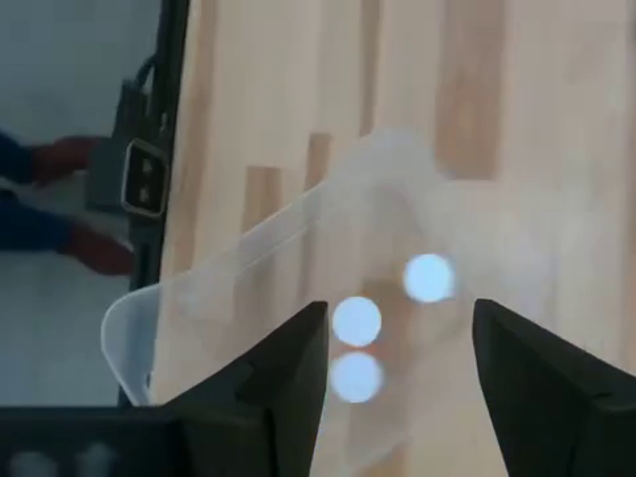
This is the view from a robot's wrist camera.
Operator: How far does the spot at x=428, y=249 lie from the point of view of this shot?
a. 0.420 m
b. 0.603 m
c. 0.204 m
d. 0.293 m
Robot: d
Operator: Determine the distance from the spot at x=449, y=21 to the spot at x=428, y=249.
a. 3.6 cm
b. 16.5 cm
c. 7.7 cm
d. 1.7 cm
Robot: b
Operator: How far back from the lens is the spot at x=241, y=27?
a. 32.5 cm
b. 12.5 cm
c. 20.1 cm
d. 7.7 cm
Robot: a
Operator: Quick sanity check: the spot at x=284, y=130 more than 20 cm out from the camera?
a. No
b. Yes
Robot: b
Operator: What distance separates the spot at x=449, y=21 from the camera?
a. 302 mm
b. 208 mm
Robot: a
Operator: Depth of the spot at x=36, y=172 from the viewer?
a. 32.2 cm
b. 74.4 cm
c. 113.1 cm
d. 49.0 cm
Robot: c
